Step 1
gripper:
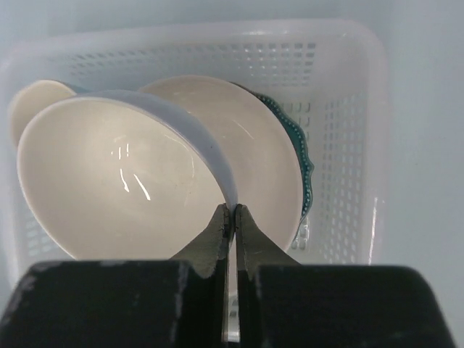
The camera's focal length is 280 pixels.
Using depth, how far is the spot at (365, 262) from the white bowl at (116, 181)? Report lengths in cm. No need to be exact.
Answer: 20
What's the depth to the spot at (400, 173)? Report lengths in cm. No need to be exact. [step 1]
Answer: 30
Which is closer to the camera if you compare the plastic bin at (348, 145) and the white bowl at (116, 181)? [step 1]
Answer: white bowl
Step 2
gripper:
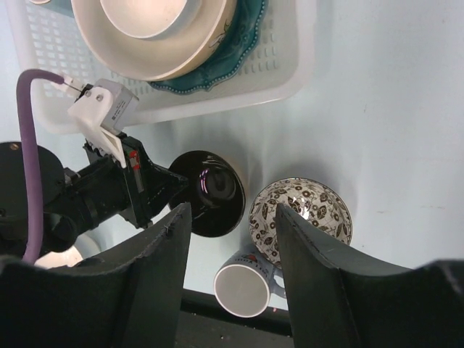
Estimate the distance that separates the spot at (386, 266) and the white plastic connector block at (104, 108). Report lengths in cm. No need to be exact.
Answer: 24
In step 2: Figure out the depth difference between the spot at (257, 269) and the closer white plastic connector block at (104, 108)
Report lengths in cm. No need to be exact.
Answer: 8
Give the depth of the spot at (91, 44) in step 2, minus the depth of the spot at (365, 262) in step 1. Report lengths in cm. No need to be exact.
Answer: 7
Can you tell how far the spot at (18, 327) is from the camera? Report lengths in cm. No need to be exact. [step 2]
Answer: 4
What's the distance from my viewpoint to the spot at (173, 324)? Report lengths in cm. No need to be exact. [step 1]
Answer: 3
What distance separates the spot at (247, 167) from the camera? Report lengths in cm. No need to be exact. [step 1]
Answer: 24
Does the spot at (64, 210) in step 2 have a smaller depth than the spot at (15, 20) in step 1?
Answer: Yes
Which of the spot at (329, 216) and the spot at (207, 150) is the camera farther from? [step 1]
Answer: spot at (329, 216)
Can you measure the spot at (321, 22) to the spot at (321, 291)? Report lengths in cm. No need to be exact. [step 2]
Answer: 34
